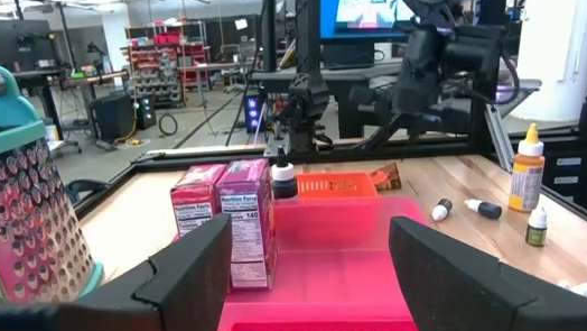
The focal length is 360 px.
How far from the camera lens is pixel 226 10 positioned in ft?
14.20

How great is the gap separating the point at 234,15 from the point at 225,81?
31.22 inches

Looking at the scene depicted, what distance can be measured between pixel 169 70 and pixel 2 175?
438.6 centimetres

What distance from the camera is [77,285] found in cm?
36.3

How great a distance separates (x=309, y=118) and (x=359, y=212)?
28.1cm

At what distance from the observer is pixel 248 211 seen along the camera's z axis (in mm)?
384

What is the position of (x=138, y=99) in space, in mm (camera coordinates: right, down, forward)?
(-1717, -731, 3932)

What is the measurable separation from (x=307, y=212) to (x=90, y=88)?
4266 millimetres

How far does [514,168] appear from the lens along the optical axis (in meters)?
0.54

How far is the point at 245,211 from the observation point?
0.38 metres

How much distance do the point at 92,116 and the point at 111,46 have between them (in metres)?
1.14

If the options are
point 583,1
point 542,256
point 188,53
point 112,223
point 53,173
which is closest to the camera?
point 53,173

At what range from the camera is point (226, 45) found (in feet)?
14.24

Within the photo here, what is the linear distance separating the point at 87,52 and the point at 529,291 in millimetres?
4909

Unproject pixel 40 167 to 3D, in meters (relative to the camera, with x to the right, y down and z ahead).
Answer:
(-0.244, 0.002, 0.338)

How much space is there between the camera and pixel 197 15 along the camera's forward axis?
14.200 ft

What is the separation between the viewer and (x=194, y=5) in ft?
14.05

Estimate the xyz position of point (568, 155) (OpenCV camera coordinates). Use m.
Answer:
(0.566, -0.021, 0.764)

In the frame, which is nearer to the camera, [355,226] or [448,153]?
[355,226]

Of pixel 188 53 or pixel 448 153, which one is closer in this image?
pixel 448 153

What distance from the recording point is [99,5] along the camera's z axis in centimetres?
409.5

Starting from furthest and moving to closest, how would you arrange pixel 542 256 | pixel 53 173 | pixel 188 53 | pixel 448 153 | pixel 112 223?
1. pixel 188 53
2. pixel 448 153
3. pixel 112 223
4. pixel 542 256
5. pixel 53 173

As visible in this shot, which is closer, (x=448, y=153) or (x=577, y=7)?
(x=448, y=153)
